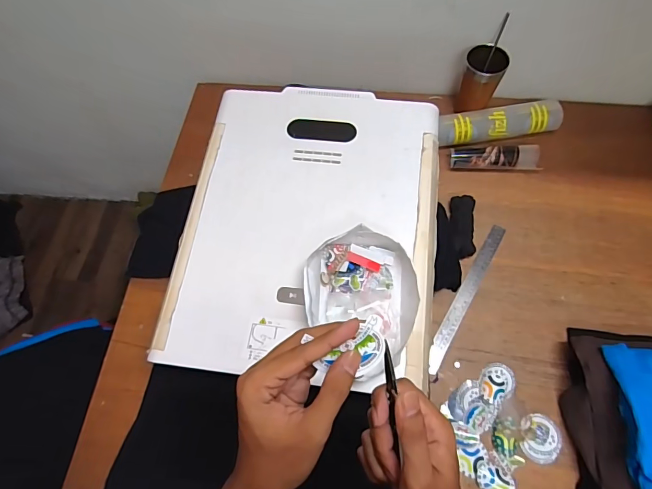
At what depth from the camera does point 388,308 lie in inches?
22.47

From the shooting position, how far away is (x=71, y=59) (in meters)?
1.496

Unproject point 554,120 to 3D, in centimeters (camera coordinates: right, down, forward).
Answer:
(48.5, -26.4, 83.5)

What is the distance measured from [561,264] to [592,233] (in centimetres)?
9.1

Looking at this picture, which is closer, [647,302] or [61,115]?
[647,302]

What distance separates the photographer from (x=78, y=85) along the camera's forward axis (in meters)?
1.554

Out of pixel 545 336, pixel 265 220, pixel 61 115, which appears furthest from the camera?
pixel 61 115

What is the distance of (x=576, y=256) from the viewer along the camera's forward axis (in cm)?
77.1

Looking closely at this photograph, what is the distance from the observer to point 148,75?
5.489ft

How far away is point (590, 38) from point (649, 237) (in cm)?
40.5

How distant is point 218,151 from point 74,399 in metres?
0.799

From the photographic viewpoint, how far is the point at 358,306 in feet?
1.821

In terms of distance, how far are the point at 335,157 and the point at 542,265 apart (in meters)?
0.459

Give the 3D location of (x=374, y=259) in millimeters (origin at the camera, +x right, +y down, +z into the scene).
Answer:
(73, 23, 588)

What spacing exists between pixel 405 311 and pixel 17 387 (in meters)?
0.959

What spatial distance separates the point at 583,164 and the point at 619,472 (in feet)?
1.920

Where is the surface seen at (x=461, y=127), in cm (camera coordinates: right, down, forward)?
(28.6, -24.8, 82.9)

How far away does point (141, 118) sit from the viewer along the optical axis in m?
1.738

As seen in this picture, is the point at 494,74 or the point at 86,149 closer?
the point at 494,74

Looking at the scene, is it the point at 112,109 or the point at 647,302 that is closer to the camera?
the point at 647,302

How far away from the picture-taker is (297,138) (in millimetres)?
693

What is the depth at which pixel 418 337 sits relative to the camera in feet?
1.833

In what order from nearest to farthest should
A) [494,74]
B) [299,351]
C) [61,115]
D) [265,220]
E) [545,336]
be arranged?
1. [299,351]
2. [265,220]
3. [545,336]
4. [494,74]
5. [61,115]
